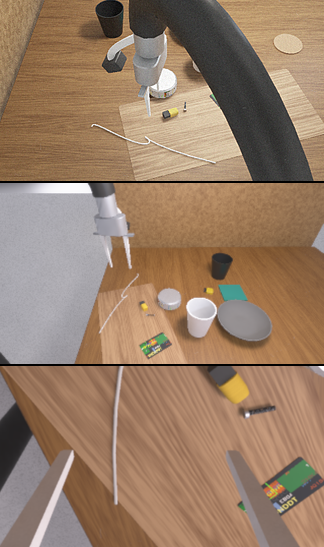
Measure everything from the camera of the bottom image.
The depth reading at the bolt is 11 in.
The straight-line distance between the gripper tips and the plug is 6 in.
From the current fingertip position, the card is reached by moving 6 in to the right, 6 in down and 6 in forward.
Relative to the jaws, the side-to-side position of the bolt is 4 in to the right.
